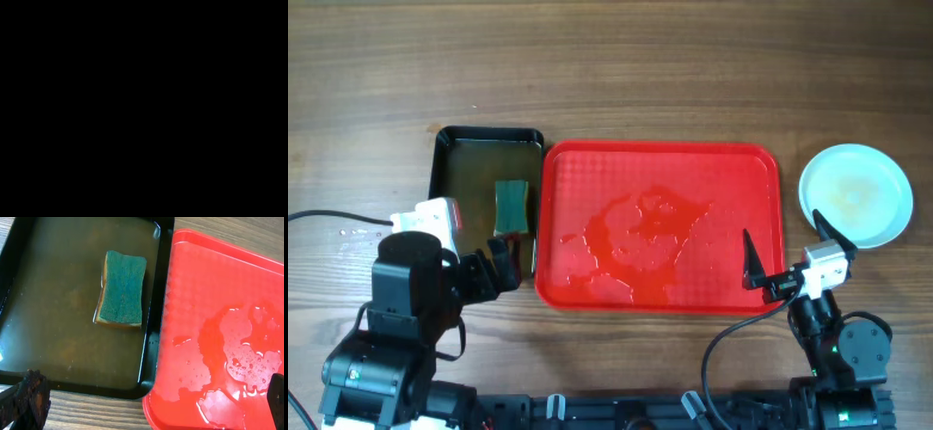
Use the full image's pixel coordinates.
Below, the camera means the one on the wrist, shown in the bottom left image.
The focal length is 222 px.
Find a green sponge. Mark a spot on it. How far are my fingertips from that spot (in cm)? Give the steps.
Where the fingertips would meet: pixel (157, 386), depth ≈ 9.5 cm
Green sponge: pixel (123, 289), depth ≈ 27.4 cm
Forward = object depth - fingertip depth = 27.4 - 9.5 = 17.9 cm
Right of the fingertips ≈ -4.4 cm
Down from the fingertips ≈ -5.7 cm
Distance = √(forward² + right² + down²) = √(17.9² + (-4.4)² + (-5.7)²) = 19.3 cm
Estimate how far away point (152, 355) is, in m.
0.27
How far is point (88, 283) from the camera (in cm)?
28.8
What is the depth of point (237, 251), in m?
0.38
